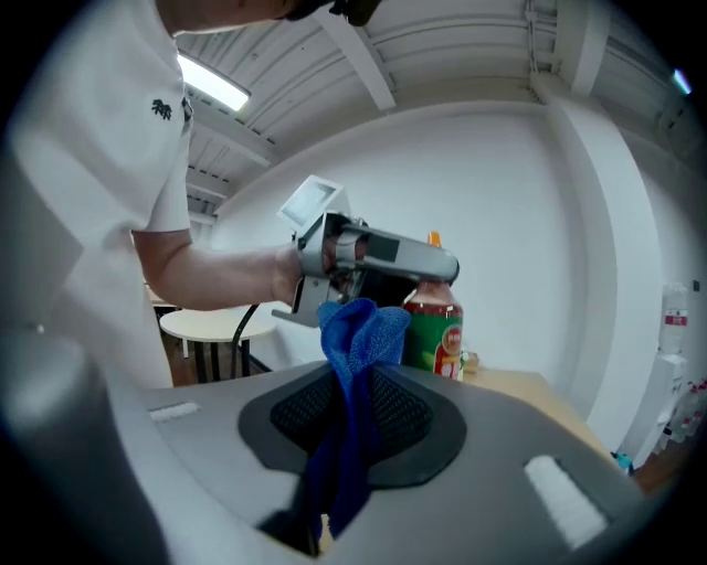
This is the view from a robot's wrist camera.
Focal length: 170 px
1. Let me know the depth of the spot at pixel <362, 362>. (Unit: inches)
Its depth is about 3.7 inches.
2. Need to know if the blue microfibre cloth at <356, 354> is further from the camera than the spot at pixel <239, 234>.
no
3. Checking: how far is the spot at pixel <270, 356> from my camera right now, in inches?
About 67.3 inches.
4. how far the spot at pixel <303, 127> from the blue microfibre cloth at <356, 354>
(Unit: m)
Somewhere around 2.488 meters.
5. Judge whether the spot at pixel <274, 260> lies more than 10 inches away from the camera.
no
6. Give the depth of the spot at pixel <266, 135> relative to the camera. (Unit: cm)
Roughly 165.6 centimeters from the viewpoint.
